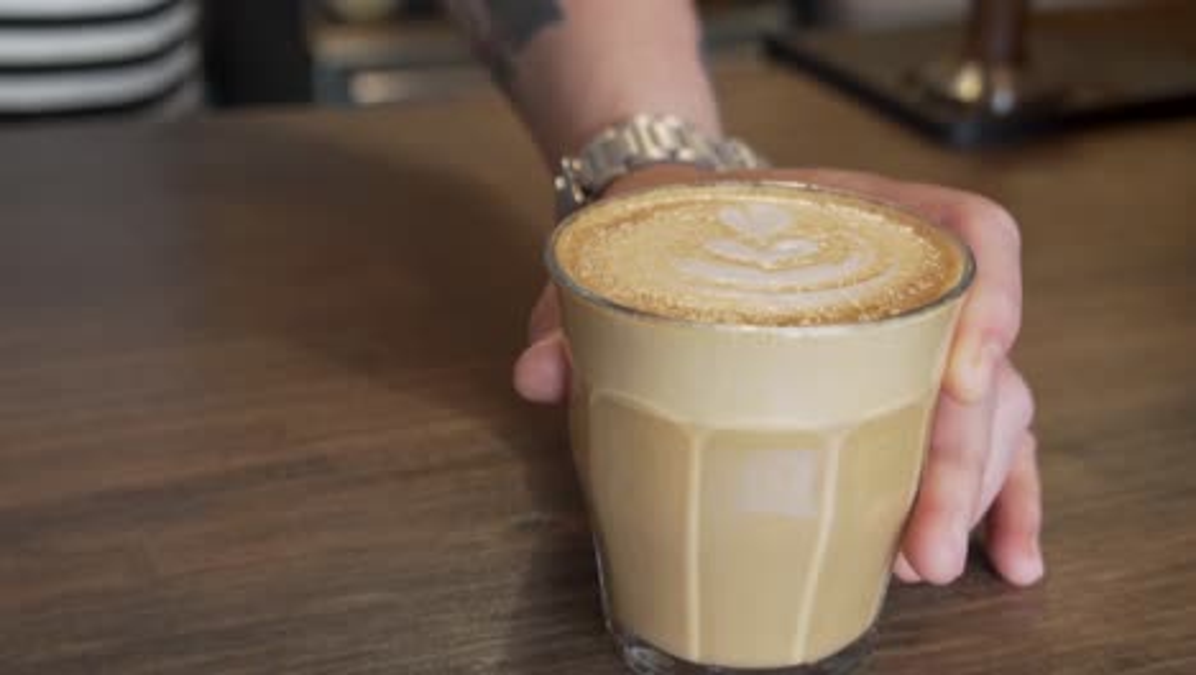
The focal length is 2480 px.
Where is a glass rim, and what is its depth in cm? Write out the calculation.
Pixel: (760, 328)
Edges: (545, 256), (974, 267)
Span in pixels = √((974 - 545)² + (267 - 256)²) = 429 px
True span ≈ 8.7 cm
Depth = focal length · true span / span in pixels = 2480 · 8.7 / 429 = 50.3 cm
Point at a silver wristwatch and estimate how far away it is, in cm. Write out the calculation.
Pixel: (640, 154)
Edges: (553, 182), (739, 141)
Span in pixels = √((739 - 553)² + (182 - 141)²) = 190 px
True span ≈ 5.3 cm
Depth = focal length · true span / span in pixels = 2480 · 5.3 / 190 = 69.2 cm
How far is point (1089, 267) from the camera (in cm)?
74.4
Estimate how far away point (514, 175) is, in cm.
82.7
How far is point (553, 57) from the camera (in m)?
0.759
